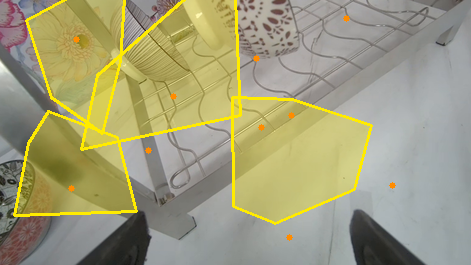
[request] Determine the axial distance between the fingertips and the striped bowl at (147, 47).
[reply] 17.0 cm
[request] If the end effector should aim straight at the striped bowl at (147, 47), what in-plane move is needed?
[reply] Left by 11.0 cm, then up by 3.9 cm
